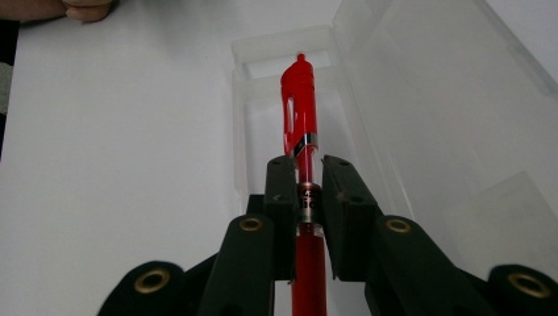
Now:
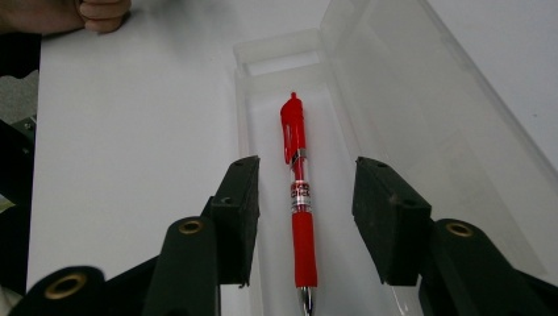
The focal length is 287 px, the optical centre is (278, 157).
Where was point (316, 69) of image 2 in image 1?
[326, 72]
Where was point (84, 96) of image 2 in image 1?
[63, 95]
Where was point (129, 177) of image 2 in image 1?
[107, 193]
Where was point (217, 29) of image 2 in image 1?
[215, 22]
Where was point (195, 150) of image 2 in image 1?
[184, 164]
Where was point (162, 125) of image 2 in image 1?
[148, 132]
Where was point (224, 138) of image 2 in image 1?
[218, 151]
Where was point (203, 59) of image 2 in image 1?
[197, 56]
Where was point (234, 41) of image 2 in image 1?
[234, 36]
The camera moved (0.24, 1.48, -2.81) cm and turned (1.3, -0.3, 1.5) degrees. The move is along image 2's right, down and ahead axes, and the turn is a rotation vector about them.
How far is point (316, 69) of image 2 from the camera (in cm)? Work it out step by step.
Match in image 1: (326, 72)
Lens distortion: small
With the camera's turn undone = (326, 72) rotated by (-1.3, 0.3, -1.5) degrees = (325, 78)
Disparity in x = 325 - 316 = 9 px, too small to triangulate
Depth ~ 23.5 cm
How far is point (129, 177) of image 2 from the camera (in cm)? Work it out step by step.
Match in image 1: (107, 193)
Lens distortion: small
With the camera's turn undone = (107, 193) rotated by (-1.3, 0.3, -1.5) degrees = (110, 204)
Disparity in y = 204 - 177 = 27 px
Pixels from centre = 204 - 157 = 47 px
Depth = (focal length * move down - pixels from centre * move ahead) / disparity = (287 * 1.48 - 47 * (-2.81)) / 27 = (424.76 - (-132.07)) / 27 = 556.83 / 27 = 20.6 cm
